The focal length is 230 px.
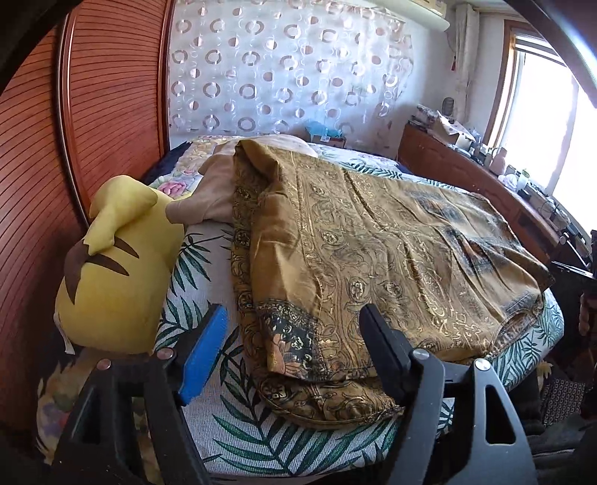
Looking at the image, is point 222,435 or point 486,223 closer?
point 222,435

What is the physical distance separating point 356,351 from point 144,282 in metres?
0.318

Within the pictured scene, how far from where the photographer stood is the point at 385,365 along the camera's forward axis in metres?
0.074

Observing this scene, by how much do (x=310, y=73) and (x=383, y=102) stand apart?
0.706 meters

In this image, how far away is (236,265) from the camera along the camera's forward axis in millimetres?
190

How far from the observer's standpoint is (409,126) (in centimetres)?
181.0

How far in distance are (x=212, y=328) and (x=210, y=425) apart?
0.244 feet

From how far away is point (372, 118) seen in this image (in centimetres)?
179.9

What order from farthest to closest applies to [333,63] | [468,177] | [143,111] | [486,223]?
[333,63]
[468,177]
[143,111]
[486,223]

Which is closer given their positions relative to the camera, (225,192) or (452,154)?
(225,192)

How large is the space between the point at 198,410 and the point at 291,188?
212 mm

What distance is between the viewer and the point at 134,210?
0.340 m

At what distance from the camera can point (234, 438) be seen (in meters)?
0.100

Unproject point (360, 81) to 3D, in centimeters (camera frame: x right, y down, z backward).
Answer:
(59.4, -147.6, -156.0)

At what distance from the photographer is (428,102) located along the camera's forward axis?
1.662 meters

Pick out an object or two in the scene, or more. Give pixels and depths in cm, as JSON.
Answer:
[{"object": "bed", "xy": [284, 440], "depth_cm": 10.4}]

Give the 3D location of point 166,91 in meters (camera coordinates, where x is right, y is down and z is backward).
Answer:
(-0.614, -0.775, -0.800)

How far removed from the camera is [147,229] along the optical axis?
36.4cm
